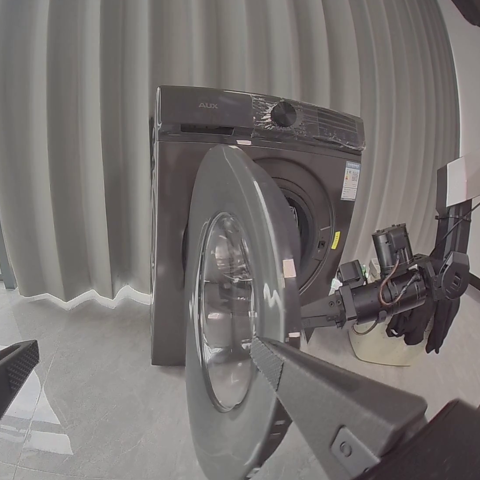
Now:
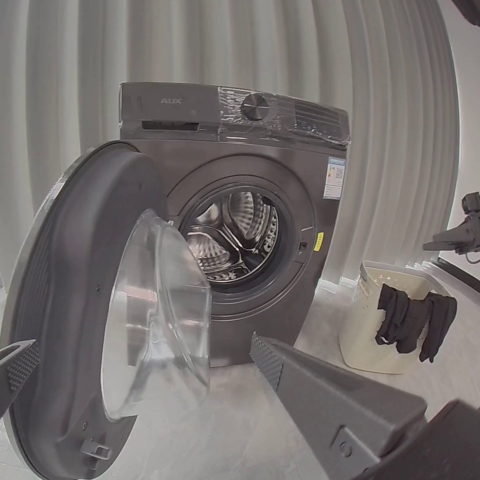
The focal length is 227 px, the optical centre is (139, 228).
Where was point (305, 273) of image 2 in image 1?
[323, 270]
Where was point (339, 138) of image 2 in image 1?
[356, 144]
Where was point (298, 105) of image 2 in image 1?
[320, 112]
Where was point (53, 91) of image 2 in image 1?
[73, 90]
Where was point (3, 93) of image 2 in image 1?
[21, 91]
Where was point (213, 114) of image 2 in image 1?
[246, 120]
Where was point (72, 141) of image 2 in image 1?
[93, 140]
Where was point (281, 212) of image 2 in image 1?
[303, 212]
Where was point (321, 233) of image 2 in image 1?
[338, 232]
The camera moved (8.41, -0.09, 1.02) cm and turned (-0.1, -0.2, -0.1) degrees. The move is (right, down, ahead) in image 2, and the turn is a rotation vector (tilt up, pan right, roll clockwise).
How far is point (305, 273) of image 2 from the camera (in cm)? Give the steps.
Same point in image 1: (323, 270)
Lens distortion: too large to triangulate
Estimated depth ≈ 56.0 cm
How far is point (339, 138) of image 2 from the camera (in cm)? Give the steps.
Same point in image 1: (356, 144)
Lens distortion: too large to triangulate
Estimated depth ≈ 42.9 cm
